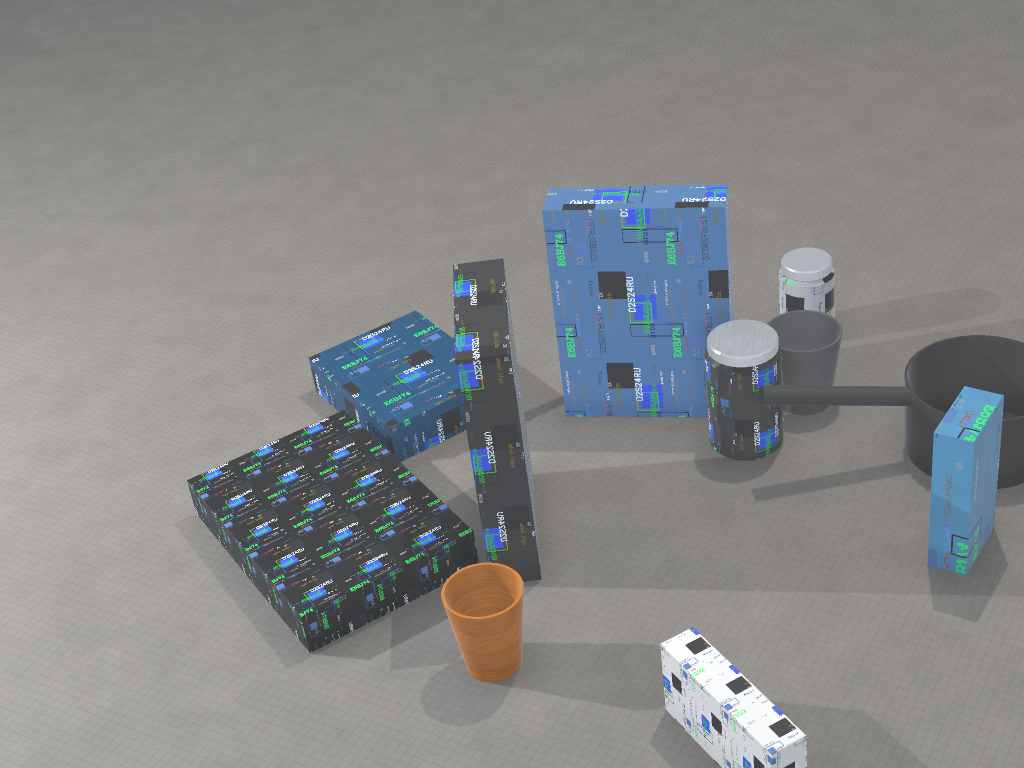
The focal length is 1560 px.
Please estimate how far the jar @ (737, 387) lies from the cup @ (490, 635). Use a full sentence.
The jar @ (737, 387) and the cup @ (490, 635) sit about 0.43 metres from each other.

Please estimate how far the pot @ (938, 389) lies from pixel (980, 522). Use a full sentence.
The pot @ (938, 389) and pixel (980, 522) sit about 0.26 metres from each other.

Please estimate how far pixel (417, 758) lies from the box @ (495, 416). Use a full sentence.
Pixel (417, 758) and the box @ (495, 416) sit about 0.34 metres from each other.

Please estimate how far pixel (249, 695) lies from pixel (997, 440). Use a full sentence.
Pixel (249, 695) and pixel (997, 440) sit about 0.81 metres from each other.

Please estimate how far pixel (241, 483) lies from pixel (762, 756). Use a full sentence.
Pixel (241, 483) and pixel (762, 756) sit about 0.73 metres from each other.

